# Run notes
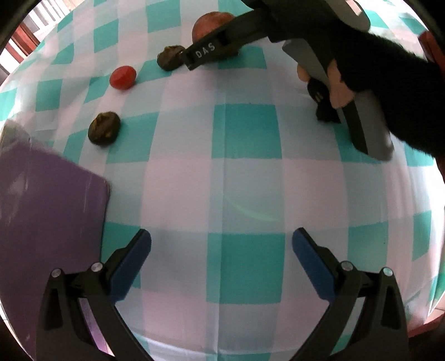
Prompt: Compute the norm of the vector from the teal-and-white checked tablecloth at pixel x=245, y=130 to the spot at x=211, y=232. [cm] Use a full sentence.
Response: The segment joining the teal-and-white checked tablecloth at pixel x=245, y=130 and the spot at x=211, y=232 has a length of 8.2 centimeters.

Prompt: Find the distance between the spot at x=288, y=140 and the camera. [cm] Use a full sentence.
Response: The z-distance from the camera to the spot at x=288, y=140 is 12.5 centimeters.

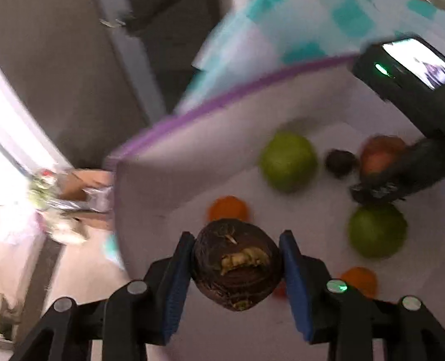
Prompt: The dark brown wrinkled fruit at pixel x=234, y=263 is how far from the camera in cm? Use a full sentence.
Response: The estimated depth of the dark brown wrinkled fruit at pixel x=234, y=263 from the camera is 10.0 centimeters.

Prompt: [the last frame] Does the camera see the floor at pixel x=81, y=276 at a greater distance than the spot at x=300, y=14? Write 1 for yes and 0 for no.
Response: 1

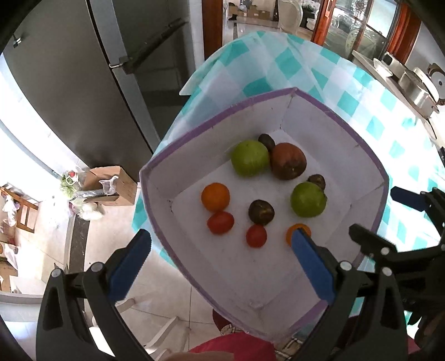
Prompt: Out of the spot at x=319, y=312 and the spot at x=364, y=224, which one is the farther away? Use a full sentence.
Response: For the spot at x=319, y=312 versus the spot at x=364, y=224, the deeper object is the spot at x=364, y=224.

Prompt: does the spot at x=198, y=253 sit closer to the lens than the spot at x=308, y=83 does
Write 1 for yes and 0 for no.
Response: 1

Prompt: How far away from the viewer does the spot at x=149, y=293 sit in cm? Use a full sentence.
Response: The distance between the lens and the spot at x=149, y=293 is 77.3 centimeters.

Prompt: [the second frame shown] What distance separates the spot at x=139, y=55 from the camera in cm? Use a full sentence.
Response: From where the picture was taken, the spot at x=139, y=55 is about 47.5 centimeters away.

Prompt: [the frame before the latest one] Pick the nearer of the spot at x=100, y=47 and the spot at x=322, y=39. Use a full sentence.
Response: Looking at the spot at x=100, y=47 and the spot at x=322, y=39, the camera sits closer to the spot at x=322, y=39.

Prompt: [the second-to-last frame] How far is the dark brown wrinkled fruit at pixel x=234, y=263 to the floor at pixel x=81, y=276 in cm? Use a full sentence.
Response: Taking depth into account, the dark brown wrinkled fruit at pixel x=234, y=263 and the floor at pixel x=81, y=276 are 116.6 centimeters apart.

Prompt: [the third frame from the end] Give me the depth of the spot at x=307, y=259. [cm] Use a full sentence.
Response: In camera coordinates, the spot at x=307, y=259 has a depth of 8.3 centimeters.

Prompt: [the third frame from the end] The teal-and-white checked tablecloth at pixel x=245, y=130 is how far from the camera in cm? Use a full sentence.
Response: In camera coordinates, the teal-and-white checked tablecloth at pixel x=245, y=130 has a depth of 13.1 centimeters.

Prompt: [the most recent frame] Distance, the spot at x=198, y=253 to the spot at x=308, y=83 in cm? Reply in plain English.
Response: Straight-line distance, the spot at x=198, y=253 to the spot at x=308, y=83: 41.0 centimeters.

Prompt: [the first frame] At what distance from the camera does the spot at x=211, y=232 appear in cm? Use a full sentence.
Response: By my estimate, the spot at x=211, y=232 is 11.4 centimeters from the camera.

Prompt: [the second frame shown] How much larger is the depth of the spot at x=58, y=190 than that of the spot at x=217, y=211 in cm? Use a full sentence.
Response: The spot at x=58, y=190 is more remote from the camera than the spot at x=217, y=211 by 71.2 centimeters.

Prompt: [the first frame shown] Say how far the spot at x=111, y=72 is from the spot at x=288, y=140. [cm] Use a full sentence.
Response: Measured in 3D, the distance from the spot at x=111, y=72 to the spot at x=288, y=140 is 26.8 centimeters.

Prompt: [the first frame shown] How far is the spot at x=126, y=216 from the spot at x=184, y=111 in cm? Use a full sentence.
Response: The direct distance between the spot at x=126, y=216 and the spot at x=184, y=111 works out to 10.4 centimeters.

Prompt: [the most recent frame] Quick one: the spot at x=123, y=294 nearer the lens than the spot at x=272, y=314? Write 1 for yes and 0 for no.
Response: 1

